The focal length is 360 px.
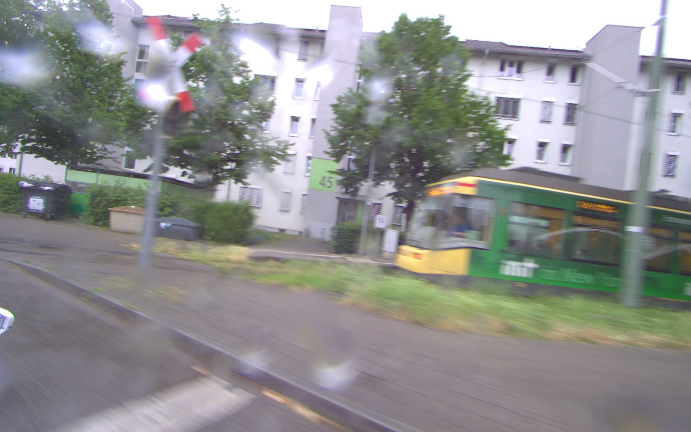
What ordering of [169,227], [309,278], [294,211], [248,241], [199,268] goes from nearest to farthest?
[309,278], [199,268], [169,227], [248,241], [294,211]

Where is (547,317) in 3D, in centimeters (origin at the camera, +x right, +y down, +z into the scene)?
(347, 153, 616)

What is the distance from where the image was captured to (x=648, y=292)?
969 centimetres

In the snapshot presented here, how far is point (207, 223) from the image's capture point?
1402 cm

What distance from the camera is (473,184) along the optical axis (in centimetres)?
882

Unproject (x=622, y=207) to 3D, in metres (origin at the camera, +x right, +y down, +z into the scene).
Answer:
(7.40, -0.48, 9.53)

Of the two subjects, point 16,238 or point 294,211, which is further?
point 294,211

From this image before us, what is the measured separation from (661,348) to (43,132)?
78.6 feet

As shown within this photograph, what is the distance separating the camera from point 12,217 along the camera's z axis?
13.9 metres

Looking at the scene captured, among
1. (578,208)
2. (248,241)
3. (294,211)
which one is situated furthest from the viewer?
(294,211)

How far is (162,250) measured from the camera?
399 inches

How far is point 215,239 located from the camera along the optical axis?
13.9 meters

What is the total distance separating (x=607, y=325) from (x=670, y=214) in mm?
6401

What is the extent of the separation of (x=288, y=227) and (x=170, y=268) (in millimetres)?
17738

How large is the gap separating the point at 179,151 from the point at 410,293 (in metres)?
14.8

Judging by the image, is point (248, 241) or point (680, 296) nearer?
point (680, 296)

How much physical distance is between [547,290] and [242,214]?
35.2 ft

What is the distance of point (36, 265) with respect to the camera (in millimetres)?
6277

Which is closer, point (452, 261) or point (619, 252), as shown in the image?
point (452, 261)

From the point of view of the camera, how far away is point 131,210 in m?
13.0

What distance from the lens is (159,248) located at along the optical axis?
10118mm

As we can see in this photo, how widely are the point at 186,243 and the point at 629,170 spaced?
27.2 metres

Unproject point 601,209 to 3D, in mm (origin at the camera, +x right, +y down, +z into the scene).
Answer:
(6725, -410, 9390)
